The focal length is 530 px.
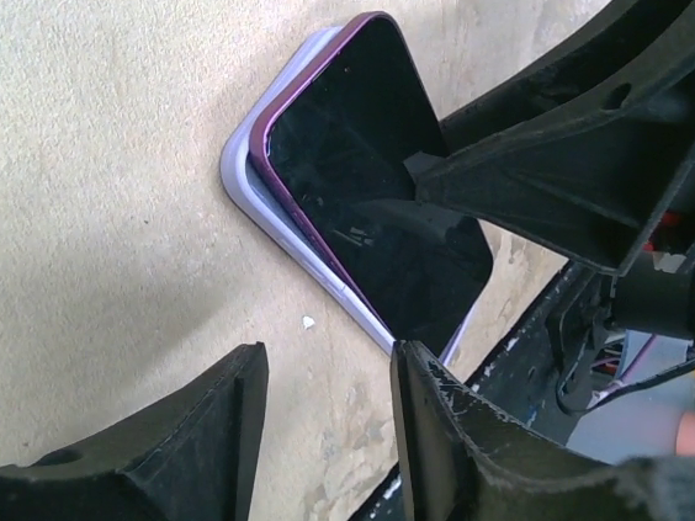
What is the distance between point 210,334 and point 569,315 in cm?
26.9

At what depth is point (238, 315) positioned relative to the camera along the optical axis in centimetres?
17.7

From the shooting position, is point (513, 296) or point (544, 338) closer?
point (513, 296)

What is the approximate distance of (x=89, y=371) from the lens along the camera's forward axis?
0.474ft

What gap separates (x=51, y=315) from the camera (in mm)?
136

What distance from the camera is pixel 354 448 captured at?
9.00 inches

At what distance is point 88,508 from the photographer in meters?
0.049

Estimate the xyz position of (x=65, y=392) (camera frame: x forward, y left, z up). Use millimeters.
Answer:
(141, 75, -35)

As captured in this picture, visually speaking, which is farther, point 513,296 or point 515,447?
point 513,296

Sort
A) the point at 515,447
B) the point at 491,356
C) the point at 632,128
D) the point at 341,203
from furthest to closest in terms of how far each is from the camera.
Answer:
the point at 491,356
the point at 341,203
the point at 632,128
the point at 515,447

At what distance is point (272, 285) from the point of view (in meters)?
0.187

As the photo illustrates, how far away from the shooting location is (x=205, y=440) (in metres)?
0.086

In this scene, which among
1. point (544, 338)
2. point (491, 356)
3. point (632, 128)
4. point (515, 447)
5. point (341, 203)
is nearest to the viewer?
point (515, 447)

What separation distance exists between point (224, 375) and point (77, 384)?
2.20 inches

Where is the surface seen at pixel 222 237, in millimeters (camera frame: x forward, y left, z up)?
(169, 40, 7)

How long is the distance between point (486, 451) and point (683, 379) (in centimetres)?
73.7

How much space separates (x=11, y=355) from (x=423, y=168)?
0.147 m

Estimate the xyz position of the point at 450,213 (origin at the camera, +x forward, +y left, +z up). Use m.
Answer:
(0.230, -0.045, 0.020)

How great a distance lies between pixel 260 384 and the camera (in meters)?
0.135

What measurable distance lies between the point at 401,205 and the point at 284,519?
129 millimetres

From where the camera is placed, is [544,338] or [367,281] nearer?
[367,281]

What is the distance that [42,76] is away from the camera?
0.421 ft

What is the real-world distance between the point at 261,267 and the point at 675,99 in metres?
0.133
